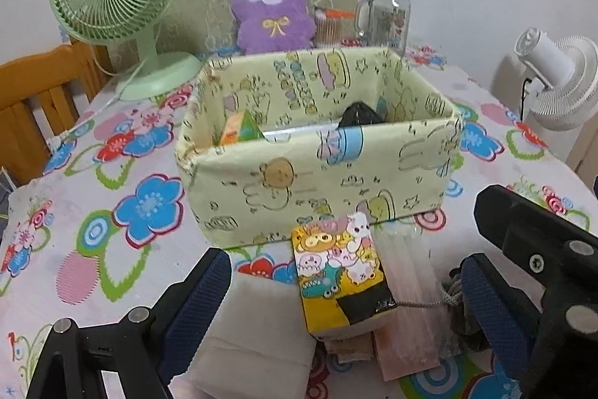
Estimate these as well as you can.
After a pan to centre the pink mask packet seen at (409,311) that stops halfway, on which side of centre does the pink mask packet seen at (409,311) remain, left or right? right
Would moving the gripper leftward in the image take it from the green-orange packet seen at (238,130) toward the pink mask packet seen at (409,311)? no
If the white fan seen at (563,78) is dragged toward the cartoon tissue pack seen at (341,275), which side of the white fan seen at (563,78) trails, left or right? right
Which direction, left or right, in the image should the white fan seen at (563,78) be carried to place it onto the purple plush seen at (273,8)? left
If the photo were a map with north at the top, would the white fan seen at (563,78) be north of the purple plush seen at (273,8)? no
